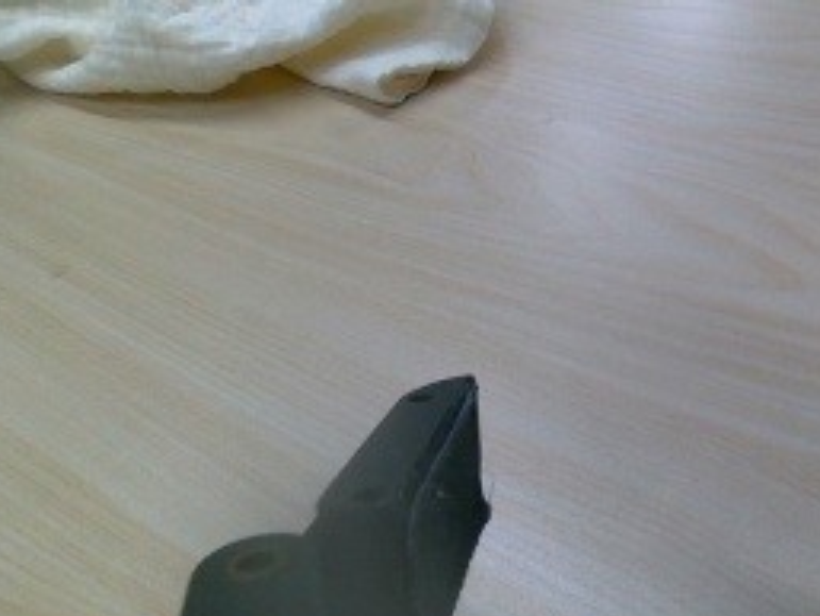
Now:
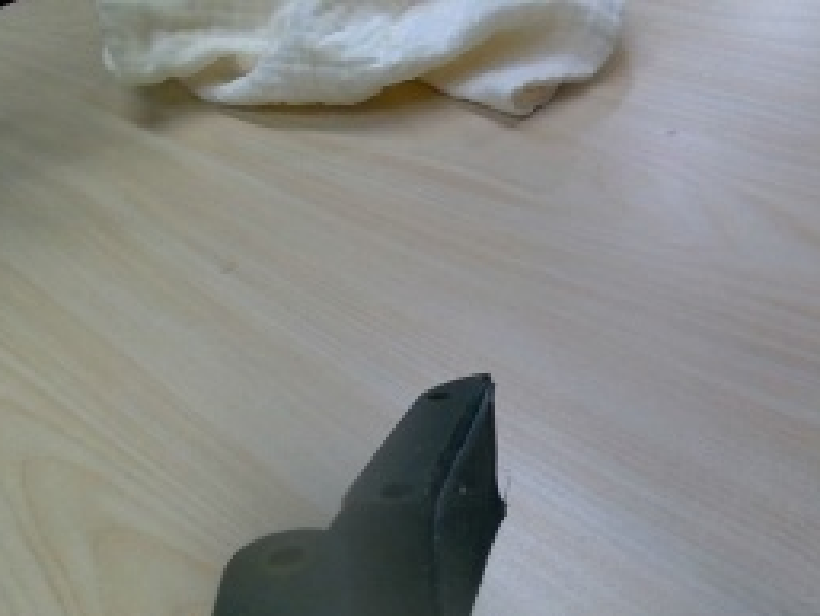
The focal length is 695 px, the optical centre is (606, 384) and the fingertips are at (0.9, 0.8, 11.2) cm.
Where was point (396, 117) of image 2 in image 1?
[254, 106]
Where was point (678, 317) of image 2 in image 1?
[552, 309]
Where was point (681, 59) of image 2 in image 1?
[558, 45]
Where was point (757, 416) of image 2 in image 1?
[632, 408]
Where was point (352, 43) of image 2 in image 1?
[201, 25]
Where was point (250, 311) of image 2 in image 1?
[83, 318]
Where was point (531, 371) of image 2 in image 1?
[396, 372]
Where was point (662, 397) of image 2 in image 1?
[534, 393]
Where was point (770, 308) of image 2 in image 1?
[644, 296]
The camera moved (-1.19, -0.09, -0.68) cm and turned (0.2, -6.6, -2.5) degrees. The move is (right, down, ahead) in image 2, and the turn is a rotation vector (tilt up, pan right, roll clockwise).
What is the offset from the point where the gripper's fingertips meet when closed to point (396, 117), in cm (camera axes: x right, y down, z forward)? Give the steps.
Match in image 1: (254, 106)
Lens distortion: small
Corrected for the turn = (254, 106) rotated by (-0.2, 6.6, 2.5) degrees = (361, 109)
Disparity in x = 361 - 396 = -35 px
Pixels from centre = 361 - 606 = -245 px
Depth = (focal length * move right - pixels from centre * move ahead) / disparity = (695 * (-1.19) - (-245) * (-0.68)) / (-35) = (-827.05 - 166.6) / (-35) = -993.65 / (-35) = 28.4 cm
Right of the camera = (x - centre x) * depth / focal length = (396 - 606) * 28.4 / 695 = -8.6 cm
Down from the camera = (y - centre y) * depth / focal length = (117 - 384) * 28.4 / 695 = -10.9 cm
Offset = (right, down, depth) - fingertips = (-8.6, -10.9, 28.4) - (0.9, 0.8, 11.2) = (-9.5, -11.7, 17.2) cm
Between the fingers? no
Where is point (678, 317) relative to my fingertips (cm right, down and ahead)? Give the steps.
Match in image 1: (552, 309)
Lens distortion: small
Corrected for the turn = (552, 309) rotated by (-0.2, 6.6, 2.5) degrees = (635, 311)
Disparity in x = 635 - 678 = -43 px
Pixels from centre = 635 - 606 = 29 px
Depth = (focal length * move right - pixels from centre * move ahead) / disparity = (695 * (-1.19) - 29 * (-0.68)) / (-43) = (-827.05 - (-19.72)) / (-43) = -807.33 / (-43) = 18.8 cm
Right of the camera = (x - centre x) * depth / focal length = (678 - 606) * 18.8 / 695 = 1.9 cm
Down from the camera = (y - centre y) * depth / focal length = (317 - 384) * 18.8 / 695 = -1.8 cm
Offset = (right, down, depth) - fingertips = (1.9, -1.8, 18.8) - (0.9, 0.8, 11.2) = (1.0, -2.6, 7.6) cm
Between the fingers? no
